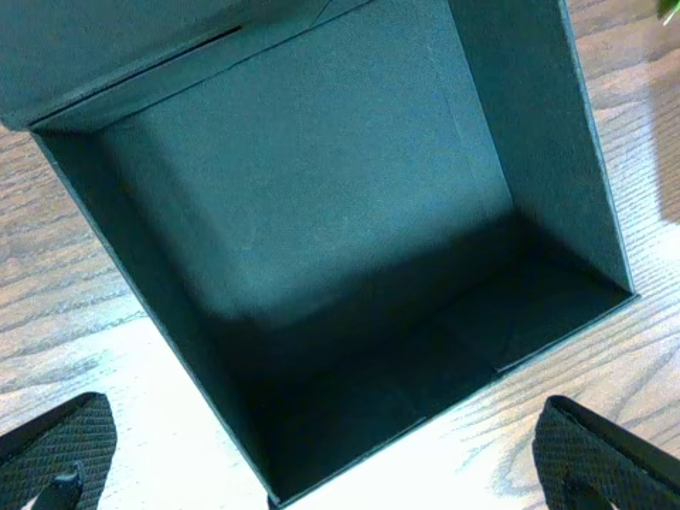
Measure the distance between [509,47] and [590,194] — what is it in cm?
7.7

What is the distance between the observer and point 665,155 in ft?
1.001

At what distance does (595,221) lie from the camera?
21.9 centimetres

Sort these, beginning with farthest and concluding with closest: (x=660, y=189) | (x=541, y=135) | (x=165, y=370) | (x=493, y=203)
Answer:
(x=660, y=189) → (x=493, y=203) → (x=165, y=370) → (x=541, y=135)

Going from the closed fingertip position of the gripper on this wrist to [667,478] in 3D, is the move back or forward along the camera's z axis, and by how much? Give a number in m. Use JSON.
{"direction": "back", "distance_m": 0.032}

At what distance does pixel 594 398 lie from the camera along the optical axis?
1.122 ft

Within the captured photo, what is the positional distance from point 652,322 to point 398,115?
246 millimetres

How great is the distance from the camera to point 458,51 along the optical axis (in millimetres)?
250

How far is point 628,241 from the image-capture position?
315 millimetres

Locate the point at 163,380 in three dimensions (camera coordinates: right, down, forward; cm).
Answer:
(-9.9, 7.0, 25.4)

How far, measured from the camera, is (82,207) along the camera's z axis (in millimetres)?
152

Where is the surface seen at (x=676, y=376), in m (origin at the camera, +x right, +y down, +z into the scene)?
(0.256, 0.093, 0.359)

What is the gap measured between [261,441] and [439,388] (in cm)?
9.4

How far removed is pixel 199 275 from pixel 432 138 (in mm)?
149

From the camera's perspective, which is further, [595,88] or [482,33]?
[595,88]

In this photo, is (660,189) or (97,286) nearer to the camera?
(97,286)

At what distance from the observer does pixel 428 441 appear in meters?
0.312

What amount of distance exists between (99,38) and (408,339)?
0.685ft

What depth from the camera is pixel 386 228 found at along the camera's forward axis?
0.868 ft

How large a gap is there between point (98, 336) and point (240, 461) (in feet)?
0.376

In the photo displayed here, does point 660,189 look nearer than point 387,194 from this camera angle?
No

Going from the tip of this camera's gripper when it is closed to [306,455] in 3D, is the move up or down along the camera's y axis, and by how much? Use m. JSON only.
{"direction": "down", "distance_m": 0.061}

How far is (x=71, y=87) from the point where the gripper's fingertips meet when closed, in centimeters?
12.6

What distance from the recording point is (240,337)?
25.7cm

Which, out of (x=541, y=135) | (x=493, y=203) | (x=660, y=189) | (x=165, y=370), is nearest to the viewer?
(x=541, y=135)

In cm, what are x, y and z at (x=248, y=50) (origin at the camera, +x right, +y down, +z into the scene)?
(-4.1, -9.1, 20.3)

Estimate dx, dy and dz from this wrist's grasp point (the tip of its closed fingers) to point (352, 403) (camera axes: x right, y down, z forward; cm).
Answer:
(1.1, 4.3, 14.3)
